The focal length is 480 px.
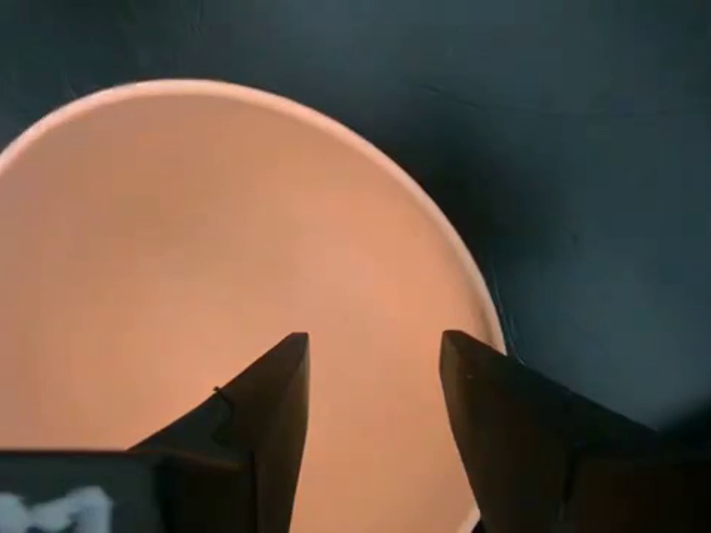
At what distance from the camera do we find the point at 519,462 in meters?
0.072

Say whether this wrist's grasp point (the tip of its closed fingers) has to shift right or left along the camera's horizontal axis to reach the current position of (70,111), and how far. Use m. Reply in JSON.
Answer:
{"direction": "left", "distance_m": 0.071}

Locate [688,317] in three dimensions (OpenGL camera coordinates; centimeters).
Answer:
(11.7, -1.8, -17.4)

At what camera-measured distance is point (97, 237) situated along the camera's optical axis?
157mm

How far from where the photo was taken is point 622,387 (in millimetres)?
184

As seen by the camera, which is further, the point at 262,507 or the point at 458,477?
the point at 458,477

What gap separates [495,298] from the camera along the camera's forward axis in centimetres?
18.3

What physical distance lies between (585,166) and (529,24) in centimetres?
5.0

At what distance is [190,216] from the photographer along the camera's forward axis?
0.164 m

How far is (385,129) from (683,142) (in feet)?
0.317

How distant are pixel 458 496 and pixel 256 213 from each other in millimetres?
110

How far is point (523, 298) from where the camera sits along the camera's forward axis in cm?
18.0

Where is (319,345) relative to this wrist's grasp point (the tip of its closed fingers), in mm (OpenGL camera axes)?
(-18, -11, -77)

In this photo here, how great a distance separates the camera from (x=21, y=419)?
0.152 metres

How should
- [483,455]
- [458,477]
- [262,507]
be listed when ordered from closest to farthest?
[262,507], [483,455], [458,477]

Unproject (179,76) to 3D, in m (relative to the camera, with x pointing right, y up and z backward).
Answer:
(-0.066, 0.072, -0.177)

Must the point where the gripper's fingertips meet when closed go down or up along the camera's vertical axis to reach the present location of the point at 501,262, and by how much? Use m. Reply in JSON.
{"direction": "up", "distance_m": 0.021}

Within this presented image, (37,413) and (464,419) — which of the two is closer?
(464,419)

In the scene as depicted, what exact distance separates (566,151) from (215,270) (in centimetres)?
13.2

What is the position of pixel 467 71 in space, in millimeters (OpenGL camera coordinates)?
(37, 66, -164)

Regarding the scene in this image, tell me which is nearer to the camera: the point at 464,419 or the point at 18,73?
the point at 464,419

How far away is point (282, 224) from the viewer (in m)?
0.166

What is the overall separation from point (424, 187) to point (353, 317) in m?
0.054

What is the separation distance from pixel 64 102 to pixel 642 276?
229mm

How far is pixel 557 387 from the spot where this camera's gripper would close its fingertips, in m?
0.042

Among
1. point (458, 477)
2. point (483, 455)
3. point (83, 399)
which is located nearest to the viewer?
point (483, 455)

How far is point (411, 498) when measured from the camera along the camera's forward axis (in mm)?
157
